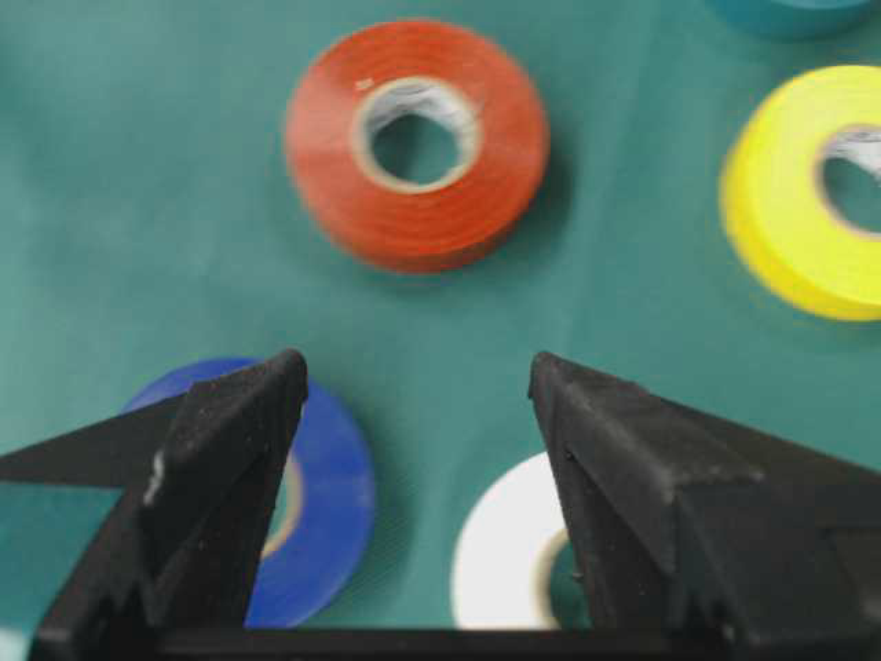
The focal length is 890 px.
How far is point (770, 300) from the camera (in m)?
0.266
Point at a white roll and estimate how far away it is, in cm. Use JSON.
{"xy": [512, 537], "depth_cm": 23.1}
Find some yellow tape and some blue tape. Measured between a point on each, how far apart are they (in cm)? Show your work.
Yellow tape: at (808, 255), depth ≈ 24.9 cm
Blue tape: at (317, 558), depth ≈ 23.0 cm
Gap in the image plane ≈ 15.7 cm
Depth gap = 24.9 - 23.0 = 1.9 cm
Total distance = √(gap in the image plane² + depth gap²) = √(15.7² + 1.9²) = 15.8 cm
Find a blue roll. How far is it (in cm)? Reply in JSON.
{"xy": [793, 26], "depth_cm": 27.8}
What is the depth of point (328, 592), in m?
0.228
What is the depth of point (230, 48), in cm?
28.4
